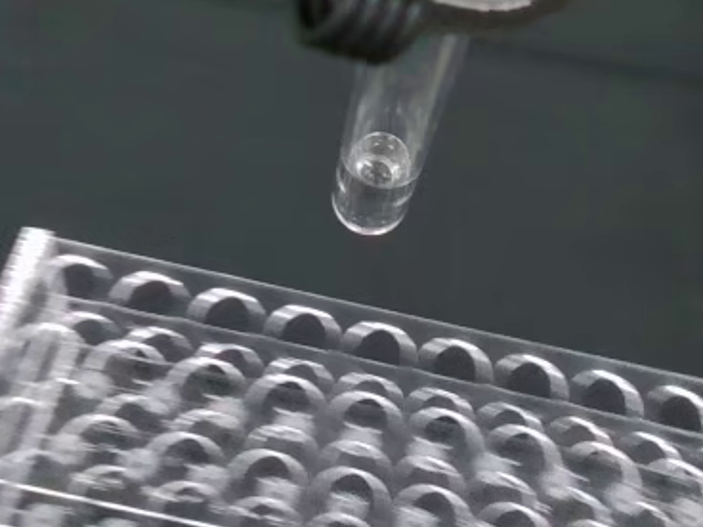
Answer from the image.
1. Give the depth of the rack seen at <371, 474> relative to the camera. [cm] A rough figure will do.
41
2. How far from pixel <392, 386> is the rack seen at <371, 474>, in cm? A rough figure will do.
4
3. distance camera pixel <142, 480>
[cm] A rough figure will do.
40
4. Give the depth of pixel <346, 442> relative to the camera. [cm] A rough figure will do.
41
5. Pixel <142, 480> and pixel <363, 281>: distance, in cm? A rough figure will do.
11
